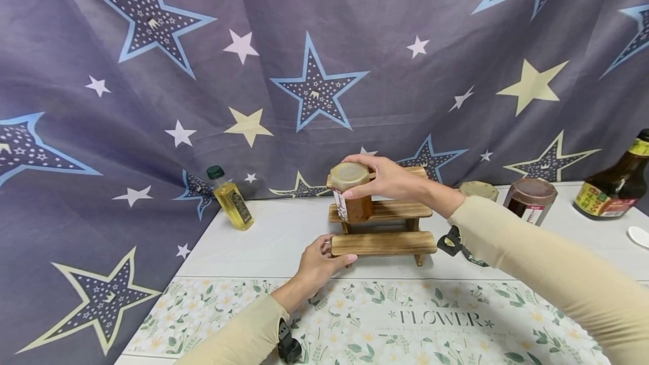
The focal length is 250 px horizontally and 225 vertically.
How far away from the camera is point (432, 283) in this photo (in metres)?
0.447

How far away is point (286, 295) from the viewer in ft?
1.215

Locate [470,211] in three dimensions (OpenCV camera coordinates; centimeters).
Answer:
(16.9, 3.9, 29.6)

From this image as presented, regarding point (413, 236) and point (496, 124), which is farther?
point (496, 124)

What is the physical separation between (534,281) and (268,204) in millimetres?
610

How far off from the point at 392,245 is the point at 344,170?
18.9 cm

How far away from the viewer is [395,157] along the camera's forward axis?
0.594m

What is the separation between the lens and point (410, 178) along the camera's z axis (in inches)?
13.45

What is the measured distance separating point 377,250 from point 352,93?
335mm

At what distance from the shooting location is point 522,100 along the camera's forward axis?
19.33 inches

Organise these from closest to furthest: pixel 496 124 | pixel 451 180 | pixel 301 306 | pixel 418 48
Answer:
pixel 418 48 → pixel 301 306 → pixel 496 124 → pixel 451 180

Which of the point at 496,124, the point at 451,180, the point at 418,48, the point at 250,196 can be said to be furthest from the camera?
the point at 250,196

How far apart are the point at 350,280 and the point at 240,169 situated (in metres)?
0.416

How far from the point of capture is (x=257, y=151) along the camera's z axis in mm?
625

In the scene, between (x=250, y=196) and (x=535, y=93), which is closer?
(x=535, y=93)

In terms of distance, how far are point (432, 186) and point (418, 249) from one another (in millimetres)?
183

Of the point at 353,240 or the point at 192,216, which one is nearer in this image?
the point at 353,240

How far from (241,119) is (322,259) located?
388 millimetres

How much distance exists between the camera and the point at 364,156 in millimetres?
411

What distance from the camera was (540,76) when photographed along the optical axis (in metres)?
0.460

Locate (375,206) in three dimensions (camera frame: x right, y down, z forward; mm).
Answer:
(92, 53, 497)

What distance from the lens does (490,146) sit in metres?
0.558

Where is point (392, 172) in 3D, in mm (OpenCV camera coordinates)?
(90, -16, 357)
